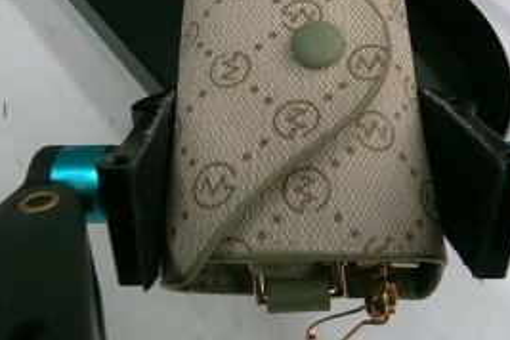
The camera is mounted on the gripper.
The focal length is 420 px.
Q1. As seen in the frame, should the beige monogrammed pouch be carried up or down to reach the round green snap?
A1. Up

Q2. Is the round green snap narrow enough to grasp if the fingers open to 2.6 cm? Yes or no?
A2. Yes

